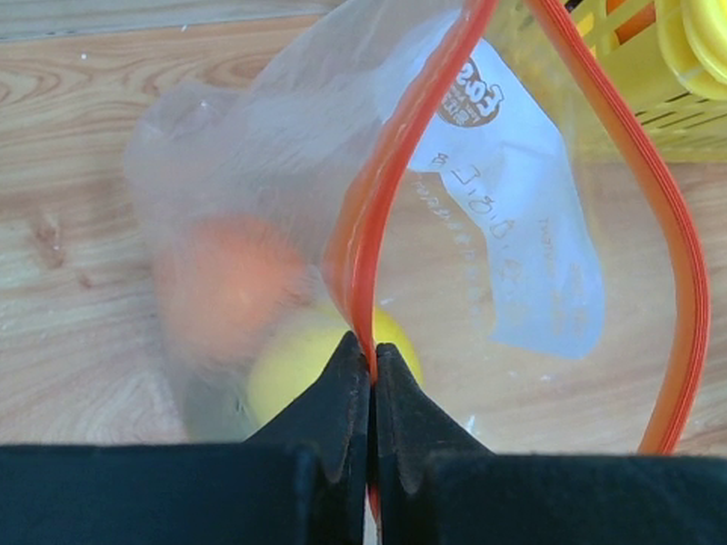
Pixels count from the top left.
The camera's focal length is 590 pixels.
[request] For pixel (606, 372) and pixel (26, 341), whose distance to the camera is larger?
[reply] Pixel (606, 372)
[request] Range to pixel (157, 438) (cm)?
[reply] 35.8 cm
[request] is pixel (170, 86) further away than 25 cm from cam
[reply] Yes
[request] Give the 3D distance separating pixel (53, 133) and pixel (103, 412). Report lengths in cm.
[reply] 17.2 cm
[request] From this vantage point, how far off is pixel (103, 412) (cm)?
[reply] 35.4 cm
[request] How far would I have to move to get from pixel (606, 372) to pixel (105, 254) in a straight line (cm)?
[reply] 34.7 cm
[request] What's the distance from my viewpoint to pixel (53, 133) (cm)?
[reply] 36.0 cm
